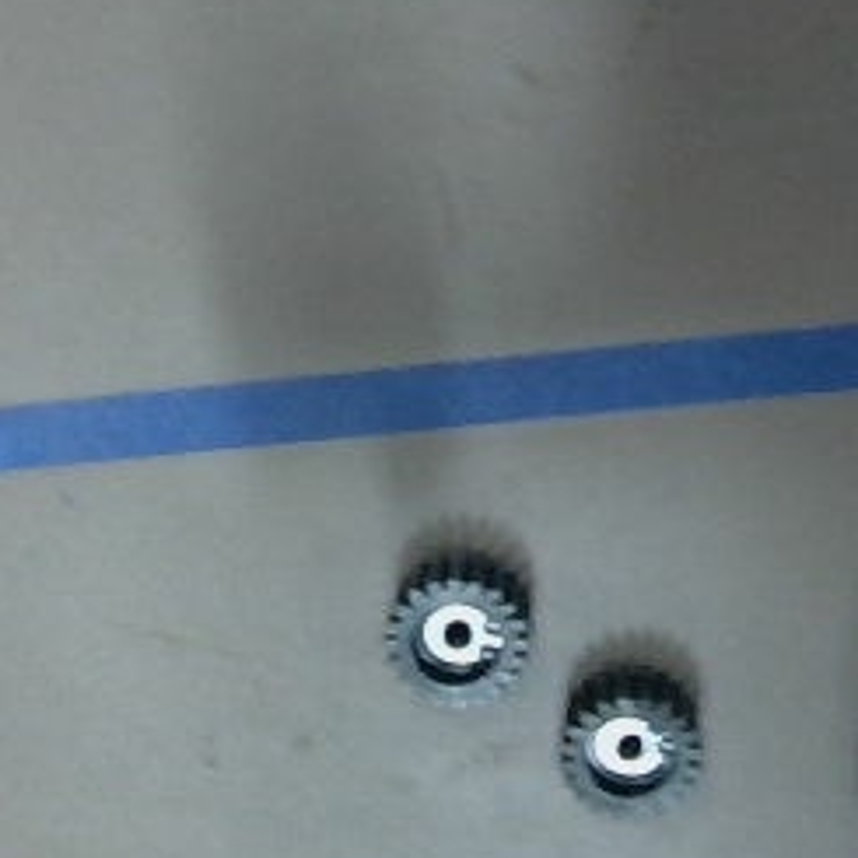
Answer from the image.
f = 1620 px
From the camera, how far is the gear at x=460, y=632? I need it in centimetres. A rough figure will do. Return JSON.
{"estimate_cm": 25}
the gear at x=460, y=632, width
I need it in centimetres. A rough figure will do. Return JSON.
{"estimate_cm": 2}
